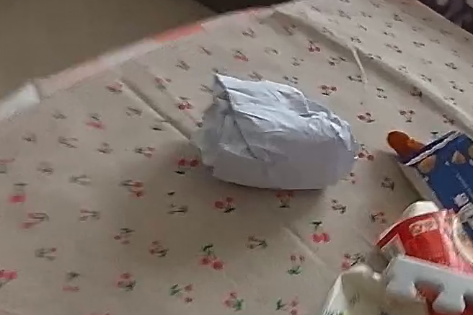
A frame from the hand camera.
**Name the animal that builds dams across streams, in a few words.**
The beaver

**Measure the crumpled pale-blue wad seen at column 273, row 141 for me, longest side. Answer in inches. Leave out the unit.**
4

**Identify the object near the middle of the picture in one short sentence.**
It is a crumpled bundle that looks like pale paper.

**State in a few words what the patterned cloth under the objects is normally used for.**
Covering and protecting a table

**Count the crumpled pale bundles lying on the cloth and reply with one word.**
One

